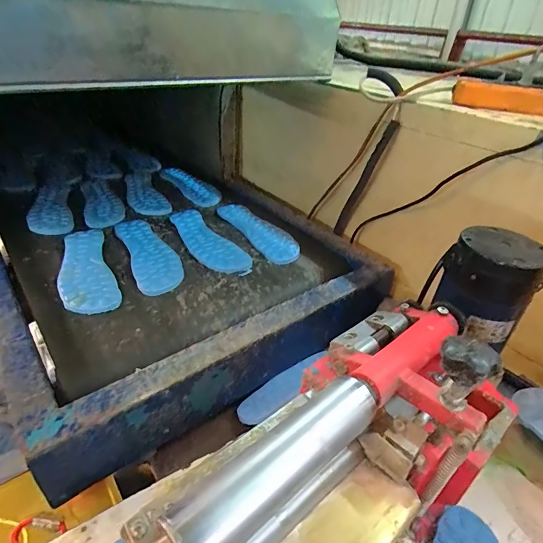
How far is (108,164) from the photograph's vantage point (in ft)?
4.03

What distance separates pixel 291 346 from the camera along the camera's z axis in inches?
22.76

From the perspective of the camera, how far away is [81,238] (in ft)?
2.31

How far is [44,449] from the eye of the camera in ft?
1.25

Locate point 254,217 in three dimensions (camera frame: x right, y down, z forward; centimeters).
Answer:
(-3.7, -11.6, 81.3)

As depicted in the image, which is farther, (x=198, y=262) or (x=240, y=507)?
(x=198, y=262)

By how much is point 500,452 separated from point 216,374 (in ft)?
1.28

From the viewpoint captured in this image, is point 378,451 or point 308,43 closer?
point 378,451

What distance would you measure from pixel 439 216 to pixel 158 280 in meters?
0.47

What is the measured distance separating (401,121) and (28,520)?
93.3 cm

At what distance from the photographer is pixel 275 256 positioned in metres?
0.70

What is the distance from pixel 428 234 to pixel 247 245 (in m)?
0.33

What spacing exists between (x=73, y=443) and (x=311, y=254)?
52.7 cm

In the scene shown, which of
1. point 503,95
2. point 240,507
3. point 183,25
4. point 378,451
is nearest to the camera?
point 240,507

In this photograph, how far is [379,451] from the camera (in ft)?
0.91

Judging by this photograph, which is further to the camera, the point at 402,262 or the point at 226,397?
the point at 402,262

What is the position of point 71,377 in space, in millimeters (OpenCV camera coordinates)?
(-244, 129, 460)

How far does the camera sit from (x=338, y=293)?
61.4 cm

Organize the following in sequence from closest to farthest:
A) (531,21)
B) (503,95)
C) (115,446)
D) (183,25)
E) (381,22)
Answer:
(115,446) < (183,25) < (503,95) < (531,21) < (381,22)

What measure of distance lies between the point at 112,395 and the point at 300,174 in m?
0.63

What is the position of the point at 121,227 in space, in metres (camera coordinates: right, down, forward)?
(-0.301, -0.087, 0.756)

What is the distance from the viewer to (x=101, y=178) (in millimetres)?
987

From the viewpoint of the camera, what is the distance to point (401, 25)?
199.5 cm
